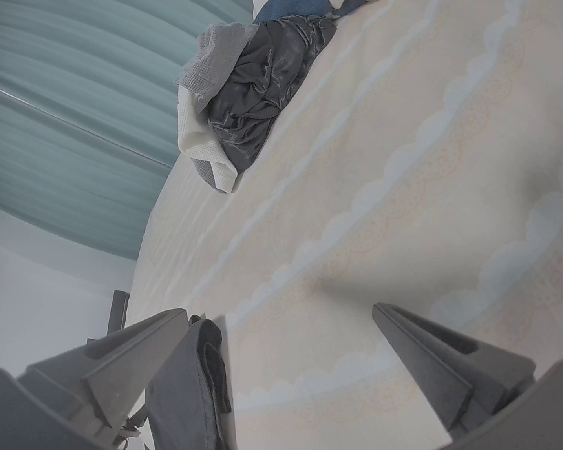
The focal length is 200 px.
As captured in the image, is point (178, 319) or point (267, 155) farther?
point (267, 155)

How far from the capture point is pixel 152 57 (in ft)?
3.066

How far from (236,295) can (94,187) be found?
219.0 centimetres

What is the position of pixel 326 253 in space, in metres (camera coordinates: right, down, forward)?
(0.029, 0.019, 0.131)

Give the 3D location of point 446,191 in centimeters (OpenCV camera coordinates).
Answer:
(8.1, -1.5, 8.3)

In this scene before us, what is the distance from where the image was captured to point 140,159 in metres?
1.450

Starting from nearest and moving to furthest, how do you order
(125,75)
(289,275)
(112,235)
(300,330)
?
(300,330), (289,275), (125,75), (112,235)

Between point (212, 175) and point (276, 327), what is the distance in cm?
21.9

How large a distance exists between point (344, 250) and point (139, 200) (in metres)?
2.182

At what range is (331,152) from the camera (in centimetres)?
15.3

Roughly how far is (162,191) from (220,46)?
1.292m

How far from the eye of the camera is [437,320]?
0.073 m

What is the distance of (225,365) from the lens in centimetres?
17.4

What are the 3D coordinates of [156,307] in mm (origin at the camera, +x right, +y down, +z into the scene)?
(-316, 216, 450)

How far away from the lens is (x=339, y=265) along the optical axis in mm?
121

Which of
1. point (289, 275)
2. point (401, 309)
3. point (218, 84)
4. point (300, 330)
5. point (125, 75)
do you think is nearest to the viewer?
point (401, 309)

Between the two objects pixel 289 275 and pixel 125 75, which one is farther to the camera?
pixel 125 75

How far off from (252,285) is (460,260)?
15.5 centimetres

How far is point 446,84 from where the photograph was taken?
0.088 m

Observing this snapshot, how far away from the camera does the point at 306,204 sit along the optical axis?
15.8cm

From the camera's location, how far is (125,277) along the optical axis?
2159mm

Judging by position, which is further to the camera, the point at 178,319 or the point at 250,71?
the point at 250,71

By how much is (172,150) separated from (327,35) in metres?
1.648
